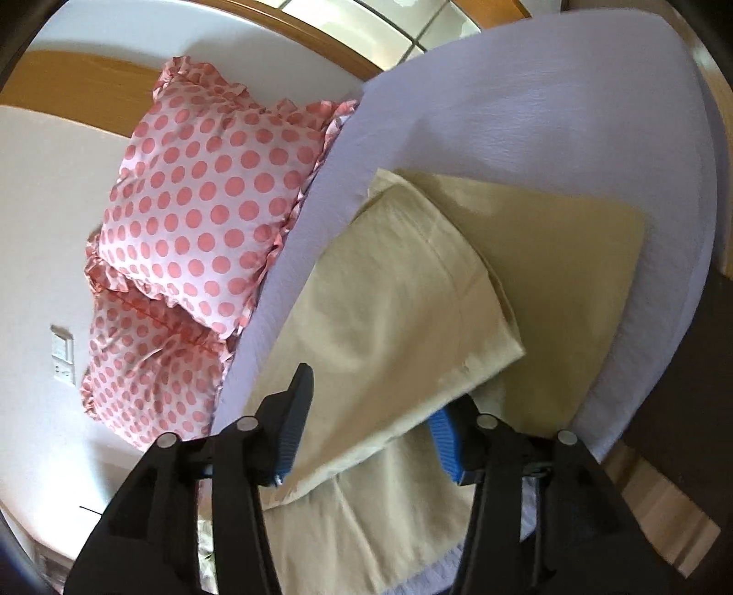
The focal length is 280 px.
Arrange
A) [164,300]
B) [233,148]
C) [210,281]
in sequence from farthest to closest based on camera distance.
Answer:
[164,300] > [210,281] > [233,148]

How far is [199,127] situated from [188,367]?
1.454 ft

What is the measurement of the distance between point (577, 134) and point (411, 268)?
0.385ft

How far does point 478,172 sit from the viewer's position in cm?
13.8

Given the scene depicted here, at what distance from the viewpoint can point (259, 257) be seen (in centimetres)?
39.3

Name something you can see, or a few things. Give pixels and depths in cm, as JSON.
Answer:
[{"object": "pant legs", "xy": [412, 293], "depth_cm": 14.7}]

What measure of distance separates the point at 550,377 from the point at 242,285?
40.5cm

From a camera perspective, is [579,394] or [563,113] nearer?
[579,394]

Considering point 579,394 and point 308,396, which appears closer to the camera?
point 579,394

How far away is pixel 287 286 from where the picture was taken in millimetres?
318

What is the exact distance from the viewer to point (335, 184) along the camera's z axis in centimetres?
30.1

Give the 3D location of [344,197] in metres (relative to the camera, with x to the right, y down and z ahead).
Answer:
(-0.021, -0.099, 0.269)

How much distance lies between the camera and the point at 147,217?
333 millimetres

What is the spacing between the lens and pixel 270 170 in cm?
34.3

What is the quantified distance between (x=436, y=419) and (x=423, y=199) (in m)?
0.12

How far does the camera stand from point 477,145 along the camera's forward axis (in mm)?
143

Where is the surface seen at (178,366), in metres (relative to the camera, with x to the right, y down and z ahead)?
(-0.388, 0.143, 0.480)

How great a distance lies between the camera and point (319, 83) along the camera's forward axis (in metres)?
0.48
